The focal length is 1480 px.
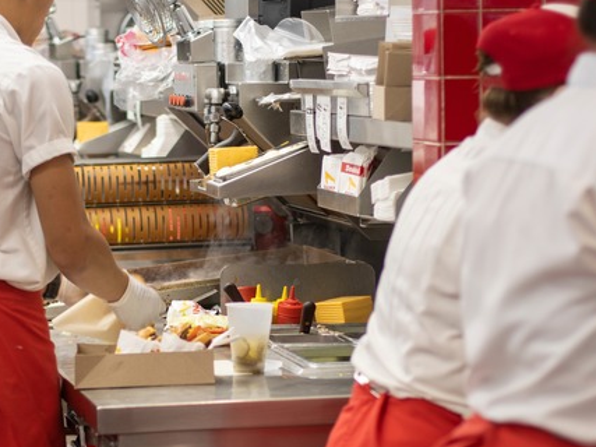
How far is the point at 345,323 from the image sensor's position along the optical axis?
3.79 metres

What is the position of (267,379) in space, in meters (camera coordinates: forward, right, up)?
(3.15, -0.07, -0.33)

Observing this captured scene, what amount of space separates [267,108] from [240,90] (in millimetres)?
92

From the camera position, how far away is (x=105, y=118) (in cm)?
702

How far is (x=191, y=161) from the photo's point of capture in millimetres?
5379

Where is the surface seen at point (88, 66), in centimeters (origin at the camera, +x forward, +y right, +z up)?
(694, -98, 74)

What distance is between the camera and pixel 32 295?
3.05m

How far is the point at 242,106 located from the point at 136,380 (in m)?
1.31

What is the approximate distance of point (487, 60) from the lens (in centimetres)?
231

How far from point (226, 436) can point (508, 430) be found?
120 cm

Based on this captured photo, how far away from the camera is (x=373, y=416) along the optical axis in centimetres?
239

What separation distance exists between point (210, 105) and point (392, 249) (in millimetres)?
2027

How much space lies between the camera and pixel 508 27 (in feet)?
7.05

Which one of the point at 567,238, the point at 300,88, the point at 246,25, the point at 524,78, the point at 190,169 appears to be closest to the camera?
the point at 567,238

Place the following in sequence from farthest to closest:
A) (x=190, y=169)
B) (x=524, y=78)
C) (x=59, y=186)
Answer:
(x=190, y=169), (x=59, y=186), (x=524, y=78)

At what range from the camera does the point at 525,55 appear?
6.98ft

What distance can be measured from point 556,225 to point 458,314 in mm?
556

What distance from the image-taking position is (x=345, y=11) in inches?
150

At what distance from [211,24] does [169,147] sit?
52.5 inches

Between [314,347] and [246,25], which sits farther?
[246,25]

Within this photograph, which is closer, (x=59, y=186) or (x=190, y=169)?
(x=59, y=186)

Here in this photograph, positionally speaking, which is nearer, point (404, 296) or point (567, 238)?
point (567, 238)

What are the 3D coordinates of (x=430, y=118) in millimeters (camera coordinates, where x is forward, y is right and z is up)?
(2908, 259, 206)
